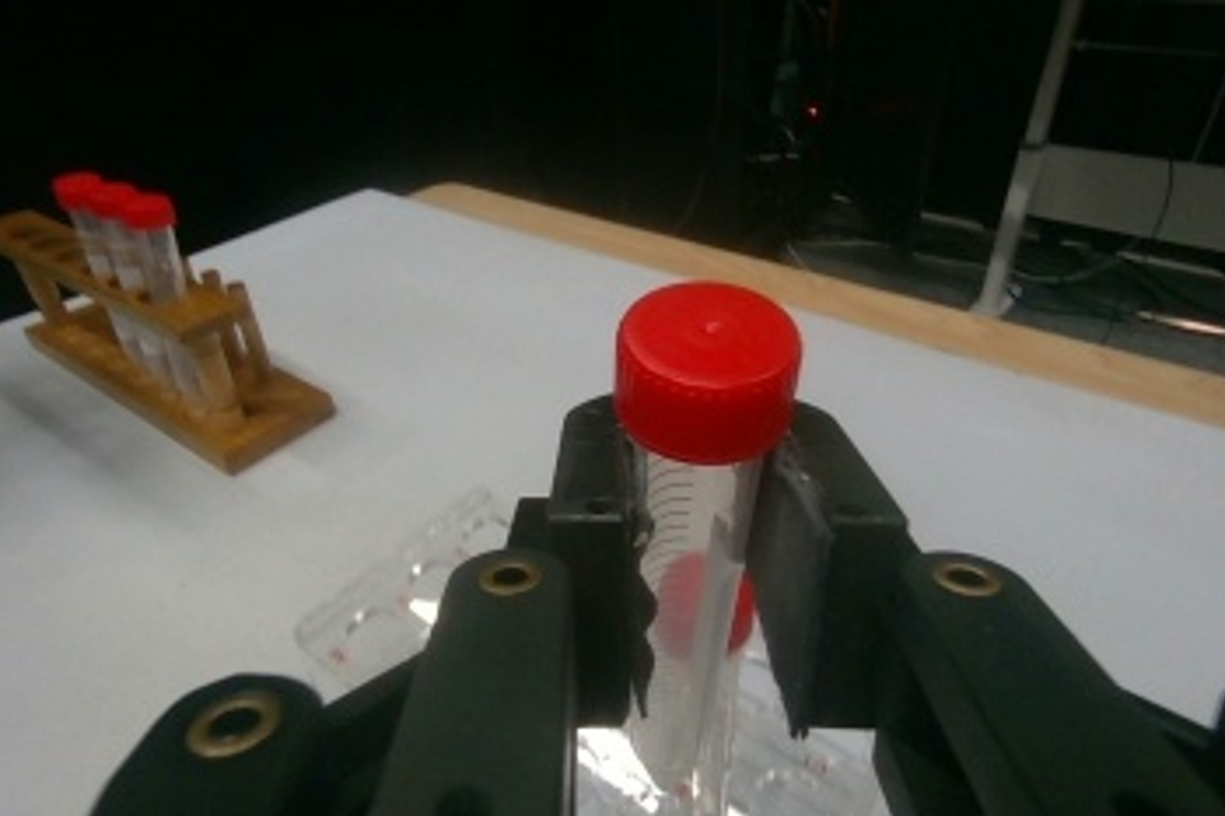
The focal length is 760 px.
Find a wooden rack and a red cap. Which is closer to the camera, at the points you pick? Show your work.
Wooden rack: pixel (250, 411), depth ≈ 41.0 cm
Red cap: pixel (708, 337), depth ≈ 7.2 cm
Comparison: 7.2 < 41.0
Closer: red cap
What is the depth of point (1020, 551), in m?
0.330
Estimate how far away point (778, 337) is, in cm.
7.3
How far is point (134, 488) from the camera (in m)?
0.383
